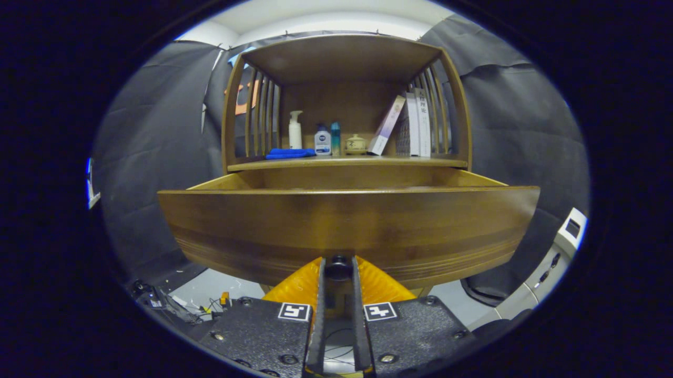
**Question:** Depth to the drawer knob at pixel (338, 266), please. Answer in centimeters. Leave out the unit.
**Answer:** 12.4

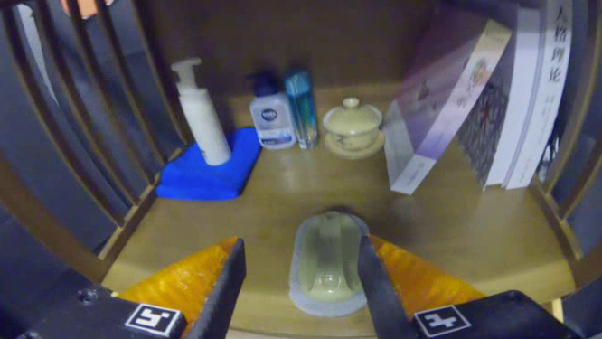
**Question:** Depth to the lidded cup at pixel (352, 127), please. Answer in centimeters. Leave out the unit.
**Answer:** 36.7

